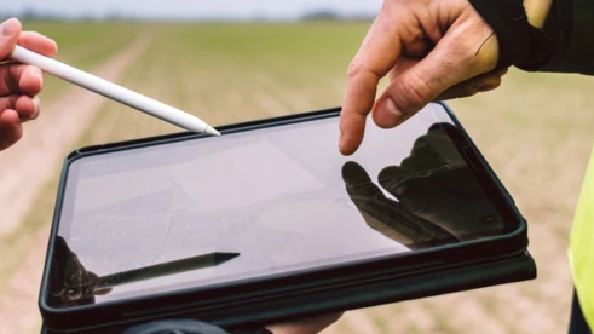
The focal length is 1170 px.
How far apart, point to point, are the tablet @ (276, 224) and the tablet case @ (293, 289)? Use a full sentence. Answer: distance from the tablet @ (276, 224) to the tablet case @ (293, 289) is roughly 6.1cm
what is distance between the white stylus @ (113, 92) and the spot at pixel (102, 237)
Use a full sentence. Answer: The straight-line distance between the white stylus @ (113, 92) and the spot at pixel (102, 237) is 8.4cm.
From the camera's point of view, which is nearer: the tablet case @ (293, 289) or the white stylus? Use a full sentence. Answer: Between the tablet case @ (293, 289) and the white stylus, the one more in the foreground is the tablet case.
Give me the depth of the tablet. Use a full sentence. Answer: The z-distance from the camera to the tablet is 59.2cm.
is the spot at pixel (133, 212) closer than 26cm to the camera Answer: no
